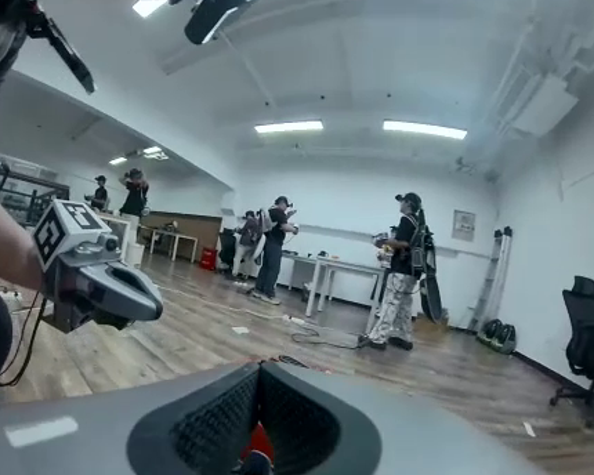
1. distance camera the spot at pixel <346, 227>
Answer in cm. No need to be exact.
393 cm
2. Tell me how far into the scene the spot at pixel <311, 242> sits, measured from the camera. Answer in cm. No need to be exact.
404 cm
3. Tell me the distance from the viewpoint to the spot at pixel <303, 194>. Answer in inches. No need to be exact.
164 in
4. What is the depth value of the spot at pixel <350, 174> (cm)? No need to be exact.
406 cm
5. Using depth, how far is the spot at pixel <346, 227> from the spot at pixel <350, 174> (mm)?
1045 mm
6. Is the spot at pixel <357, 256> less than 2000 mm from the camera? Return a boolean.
false
